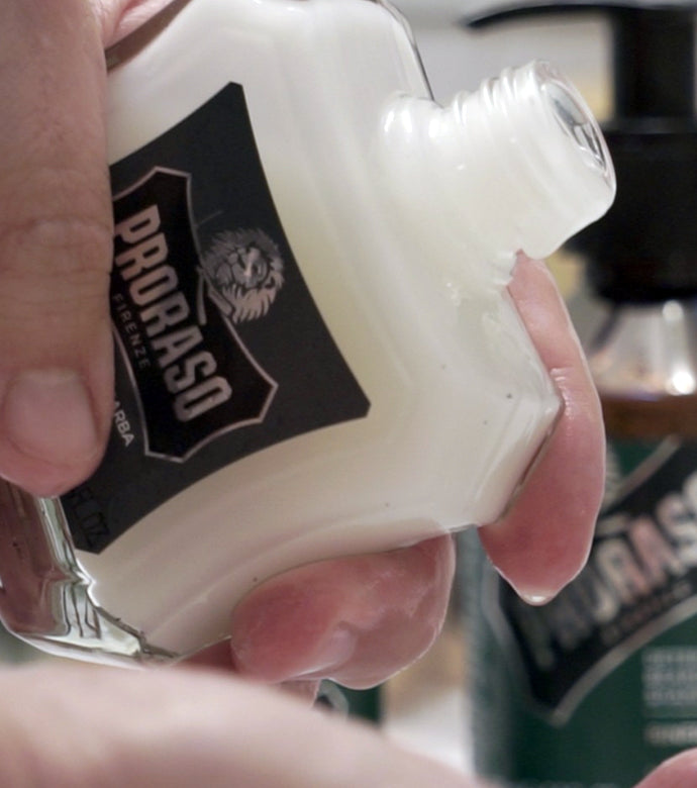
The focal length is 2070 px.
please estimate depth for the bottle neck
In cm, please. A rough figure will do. 30
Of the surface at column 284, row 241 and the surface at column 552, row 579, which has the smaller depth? surface at column 284, row 241
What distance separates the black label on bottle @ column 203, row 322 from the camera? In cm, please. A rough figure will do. 30
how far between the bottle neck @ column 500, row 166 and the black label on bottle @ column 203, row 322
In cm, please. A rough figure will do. 5
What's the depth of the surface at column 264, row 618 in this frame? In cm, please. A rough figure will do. 32
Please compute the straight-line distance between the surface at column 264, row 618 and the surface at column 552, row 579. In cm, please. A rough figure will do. 6
